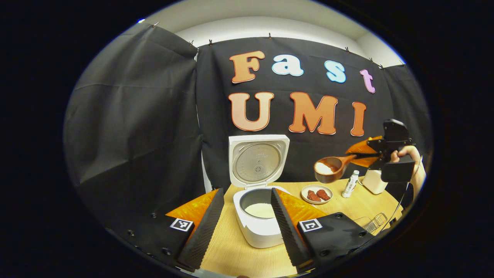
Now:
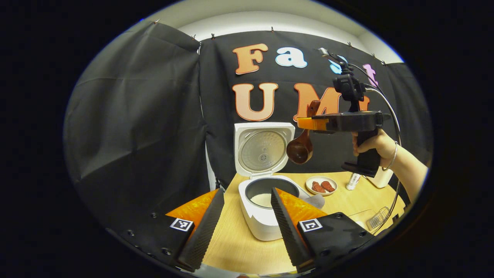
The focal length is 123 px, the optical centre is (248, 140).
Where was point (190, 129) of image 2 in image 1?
[186, 137]
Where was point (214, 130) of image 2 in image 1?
[210, 139]
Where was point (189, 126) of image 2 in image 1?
[185, 135]
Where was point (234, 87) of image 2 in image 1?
[230, 96]
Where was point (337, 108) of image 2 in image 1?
[333, 117]
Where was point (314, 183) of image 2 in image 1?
[309, 192]
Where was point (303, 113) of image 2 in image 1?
[298, 123]
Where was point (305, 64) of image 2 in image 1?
[301, 72]
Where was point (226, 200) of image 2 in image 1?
[222, 210]
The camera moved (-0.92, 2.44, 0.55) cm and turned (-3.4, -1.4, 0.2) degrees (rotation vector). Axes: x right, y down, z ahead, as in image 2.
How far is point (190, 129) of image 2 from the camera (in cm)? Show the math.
Same point in image 1: (186, 137)
Lens distortion: too large to triangulate
Estimated depth ≈ 77.5 cm
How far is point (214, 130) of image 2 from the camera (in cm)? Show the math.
Same point in image 1: (210, 139)
Lens distortion: small
Corrected for the turn = (210, 139) rotated by (3.4, 1.4, -0.2) degrees = (213, 132)
Shift in y = 132 − 130 = 2 px, too small to triangulate
Estimated depth ≈ 94.1 cm
